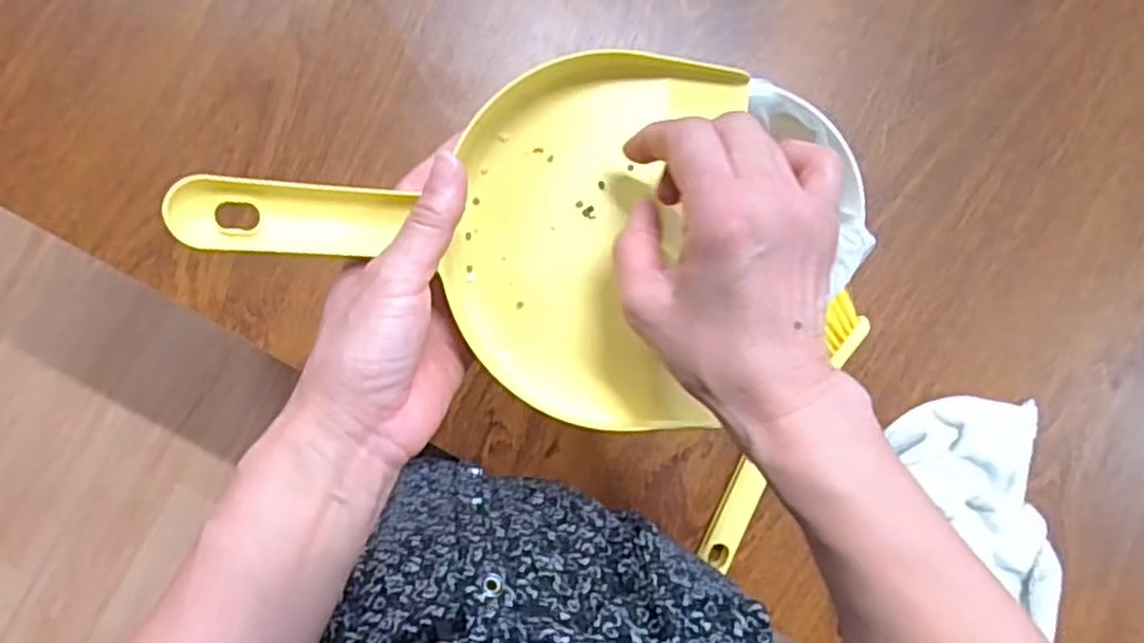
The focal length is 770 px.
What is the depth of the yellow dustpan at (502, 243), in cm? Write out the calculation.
Edges: (161, 210), (747, 75)
True size ≈ 27.8 cm
Size in the image = √((747 - 161)² + (210 - 75)²) = 601 px
Distance = focal length · true size / size in the image = 770 · 27.8 / 601 = 35.6 cm
